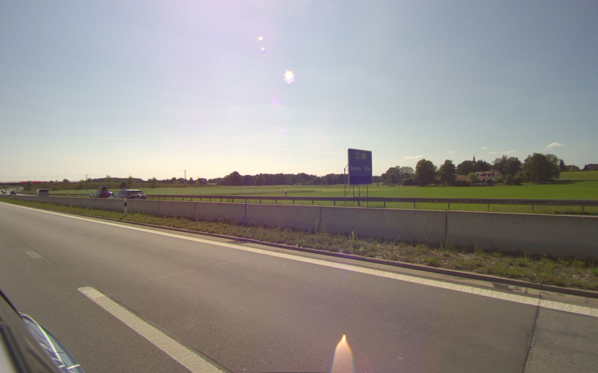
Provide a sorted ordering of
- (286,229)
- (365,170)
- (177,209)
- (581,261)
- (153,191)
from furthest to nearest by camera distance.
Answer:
(365,170) > (153,191) > (177,209) > (286,229) > (581,261)

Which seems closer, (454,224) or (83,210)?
(454,224)

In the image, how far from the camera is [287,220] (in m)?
10.1

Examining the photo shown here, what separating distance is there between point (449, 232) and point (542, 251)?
5.38 feet

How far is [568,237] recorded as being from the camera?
18.3 ft

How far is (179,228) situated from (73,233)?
3656 millimetres

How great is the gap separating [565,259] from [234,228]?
345 inches

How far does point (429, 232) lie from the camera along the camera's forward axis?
7.12 m

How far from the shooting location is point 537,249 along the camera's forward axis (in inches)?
229

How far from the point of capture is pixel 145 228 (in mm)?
12599

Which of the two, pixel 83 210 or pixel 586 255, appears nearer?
pixel 586 255

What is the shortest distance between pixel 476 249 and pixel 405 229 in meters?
1.59

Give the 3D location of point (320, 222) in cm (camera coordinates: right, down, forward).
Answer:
(77, 107, 923)

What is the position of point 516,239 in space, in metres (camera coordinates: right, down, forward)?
(4.32, 1.02, 6.04)

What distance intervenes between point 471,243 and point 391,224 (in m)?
1.81

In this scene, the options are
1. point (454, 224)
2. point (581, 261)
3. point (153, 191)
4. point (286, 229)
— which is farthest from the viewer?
point (153, 191)

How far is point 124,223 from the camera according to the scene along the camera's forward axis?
1534 centimetres

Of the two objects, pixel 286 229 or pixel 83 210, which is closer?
pixel 286 229

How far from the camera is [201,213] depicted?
13.5 metres

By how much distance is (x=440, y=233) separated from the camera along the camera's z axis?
22.8 ft

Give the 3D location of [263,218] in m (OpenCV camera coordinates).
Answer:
(-1.06, 1.13, 10.80)

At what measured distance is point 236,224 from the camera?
1138cm

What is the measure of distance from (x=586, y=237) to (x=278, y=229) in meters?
7.19
